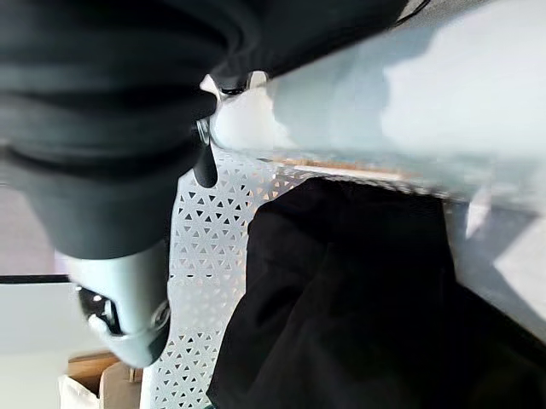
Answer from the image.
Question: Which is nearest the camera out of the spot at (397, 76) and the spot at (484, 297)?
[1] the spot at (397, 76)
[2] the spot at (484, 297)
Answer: [1] the spot at (397, 76)

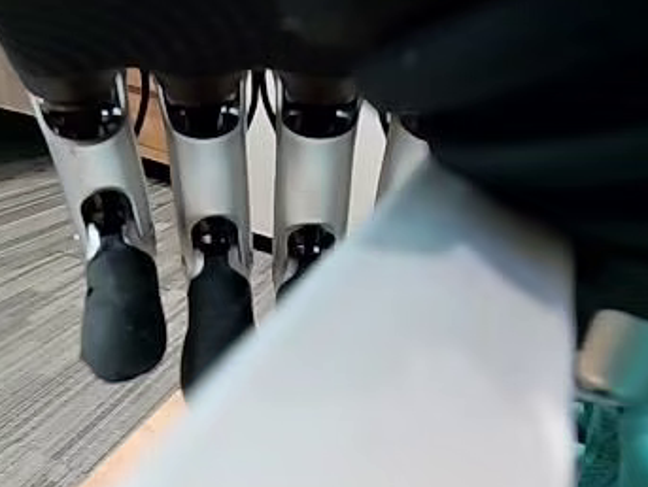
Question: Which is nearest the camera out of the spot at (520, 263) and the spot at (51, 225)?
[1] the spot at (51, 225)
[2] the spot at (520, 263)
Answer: [2] the spot at (520, 263)

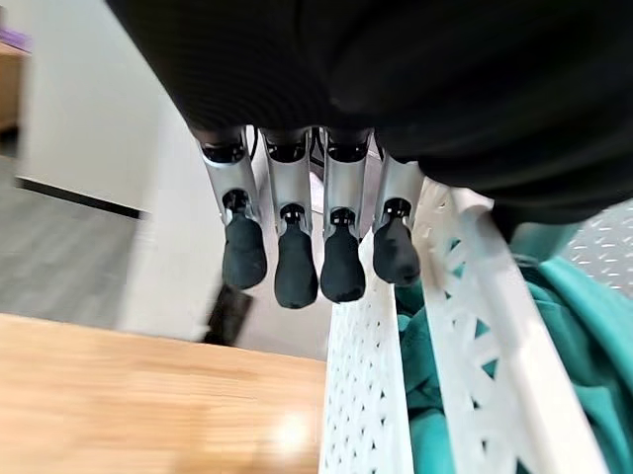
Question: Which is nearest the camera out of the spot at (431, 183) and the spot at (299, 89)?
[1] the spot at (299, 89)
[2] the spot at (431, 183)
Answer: [1] the spot at (299, 89)

